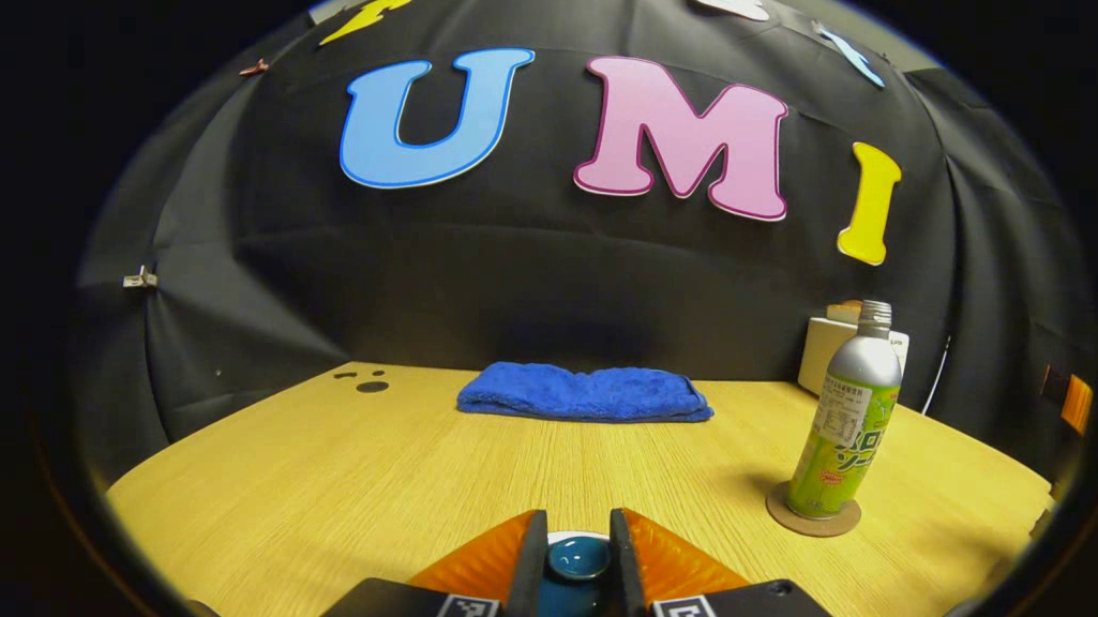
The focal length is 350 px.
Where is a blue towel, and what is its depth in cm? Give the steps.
Location: (621, 395)
Endpoints: (464, 388), (705, 398)
Span in the image = √((705 − 464)² + (398 − 388)²) = 241 px
Real span ≈ 34.6 cm
Depth = focal length × real span / span in the image = 350 × 34.6 / 241 = 50.2 cm
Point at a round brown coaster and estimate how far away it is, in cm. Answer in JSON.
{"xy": [841, 524], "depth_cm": 19.4}
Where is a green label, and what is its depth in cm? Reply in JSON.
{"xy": [855, 408], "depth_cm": 18.4}
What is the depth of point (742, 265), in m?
0.567
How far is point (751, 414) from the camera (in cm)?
49.1
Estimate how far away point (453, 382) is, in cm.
55.8
